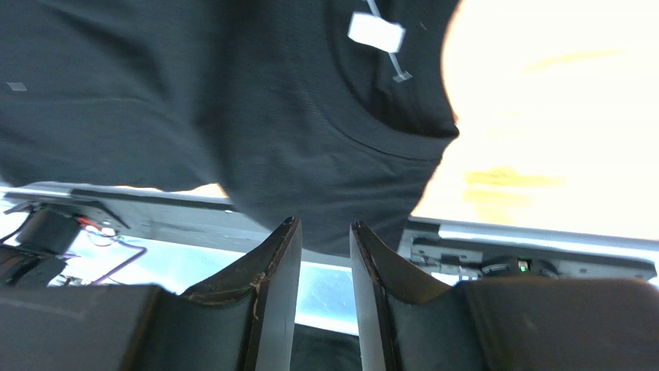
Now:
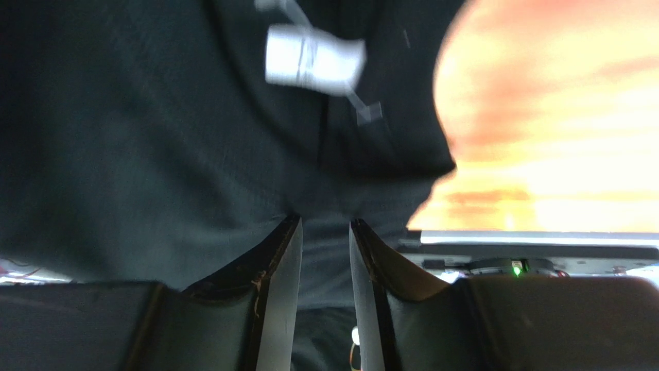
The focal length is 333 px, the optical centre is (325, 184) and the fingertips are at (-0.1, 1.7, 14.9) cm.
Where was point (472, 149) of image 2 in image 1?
[476, 123]
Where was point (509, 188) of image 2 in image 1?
[510, 169]
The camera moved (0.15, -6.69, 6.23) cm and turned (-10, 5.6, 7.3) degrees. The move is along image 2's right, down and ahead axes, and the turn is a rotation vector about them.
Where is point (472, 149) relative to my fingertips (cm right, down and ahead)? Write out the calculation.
In image 1: (476, 123)
Lens distortion: small
Corrected for the turn = (476, 123) rotated by (10, -5.6, -7.3) degrees = (432, 47)
Shift in y = 47 - 149 = -102 px
Pixels from centre = 47 - 184 = -137 px
Depth = (focal length · move down - pixels from centre · move ahead) / shift = (333 · (-6.69) - (-137) · 6.23) / (-102) = (-2227.77 - (-853.51)) / (-102) = -1374.26 / (-102) = 13.5 cm
Right of the camera = (x - centre x) · depth / focal length = (472 - 325) · 13.5 / 333 = 6.0 cm
Down from the camera = (y - centre y) · depth / focal length = (149 - 184) · 13.5 / 333 = -1.4 cm
From the fingertips = (right, down, depth) - fingertips = (6.0, -1.4, 13.5) - (-0.1, 1.7, 14.9) = (6.1, -3.1, -1.4) cm
Between the fingers? no
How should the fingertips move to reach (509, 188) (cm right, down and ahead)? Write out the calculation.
In image 1: (510, 169)
Lens distortion: small
Corrected for the turn = (510, 169) rotated by (10, -5.6, -7.3) degrees = (467, 91)
Shift in y = 91 - 188 = -97 px
Pixels from centre = 91 - 184 = -93 px
Depth = (focal length · move down - pixels from centre · move ahead) / shift = (333 · (-6.69) - (-93) · 6.23) / (-97) = (-2227.77 - (-579.39)) / (-97) = -1648.38 / (-97) = 17.0 cm
Right of the camera = (x - centre x) · depth / focal length = (509 - 325) · 17.0 / 333 = 9.4 cm
Down from the camera = (y - centre y) · depth / focal length = (188 - 184) · 17.0 / 333 = 0.2 cm
From the fingertips = (right, down, depth) - fingertips = (9.4, 0.2, 17.0) - (-0.1, 1.7, 14.9) = (9.5, -1.5, 2.1) cm
Between the fingers? no
